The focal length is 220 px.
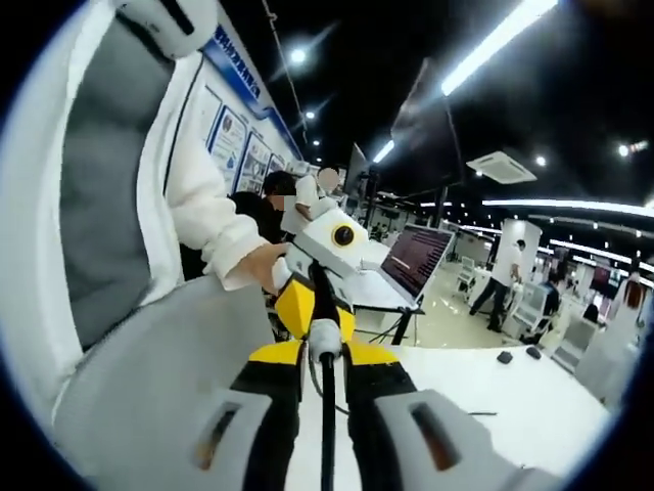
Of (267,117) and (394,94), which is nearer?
(394,94)

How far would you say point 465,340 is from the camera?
7.292ft

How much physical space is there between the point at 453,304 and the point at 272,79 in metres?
4.881

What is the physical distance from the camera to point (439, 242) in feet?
1.945

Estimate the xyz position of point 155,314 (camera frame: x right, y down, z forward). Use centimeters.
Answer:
(-18.9, 7.4, 17.4)

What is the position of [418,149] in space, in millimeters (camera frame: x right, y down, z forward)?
(301, -320, 614)

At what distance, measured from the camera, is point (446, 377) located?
18.05 inches

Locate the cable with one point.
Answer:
[328, 431]

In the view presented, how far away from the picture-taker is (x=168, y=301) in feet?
0.653

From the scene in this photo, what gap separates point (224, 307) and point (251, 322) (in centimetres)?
8.7

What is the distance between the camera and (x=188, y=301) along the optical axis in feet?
0.780

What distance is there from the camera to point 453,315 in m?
3.057

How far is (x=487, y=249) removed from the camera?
4.725 meters

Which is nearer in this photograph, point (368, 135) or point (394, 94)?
point (394, 94)

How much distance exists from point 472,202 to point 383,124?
355.6 centimetres

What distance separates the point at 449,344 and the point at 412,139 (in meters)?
2.419

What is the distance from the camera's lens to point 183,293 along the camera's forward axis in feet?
0.757
